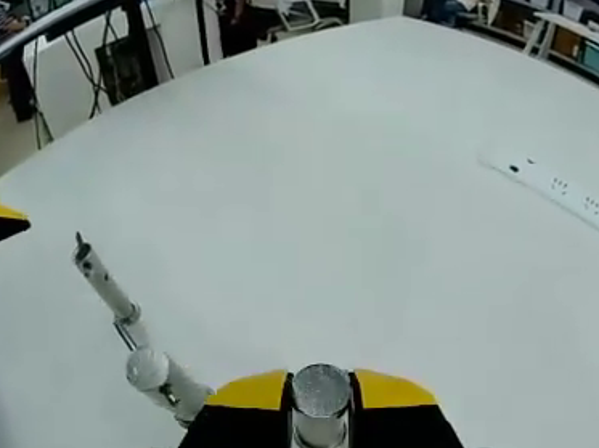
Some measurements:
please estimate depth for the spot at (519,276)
Approx. 20.4 centimeters
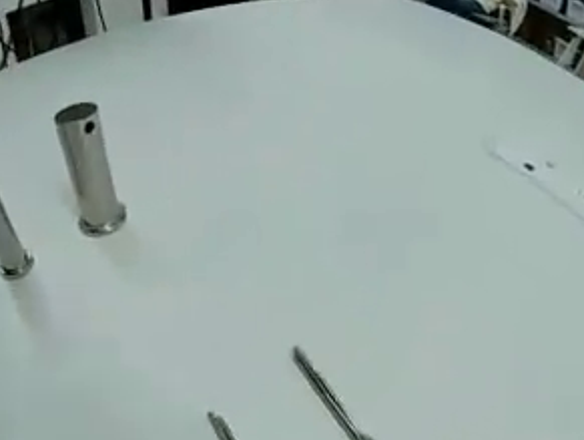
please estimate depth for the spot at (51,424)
Approx. 12.2 centimeters
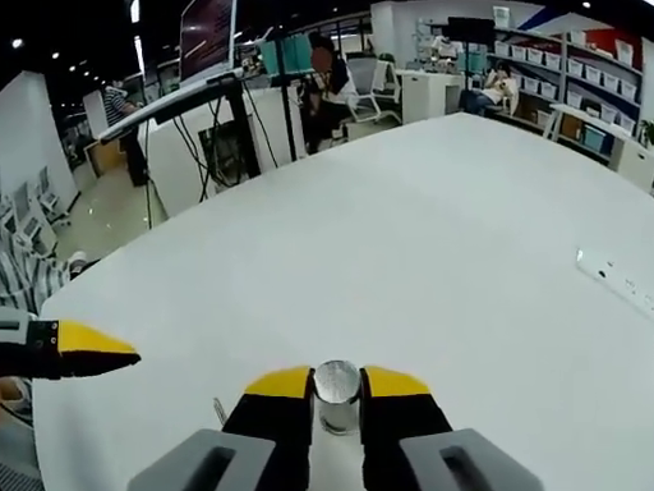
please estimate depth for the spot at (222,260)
Approx. 26.5 centimeters
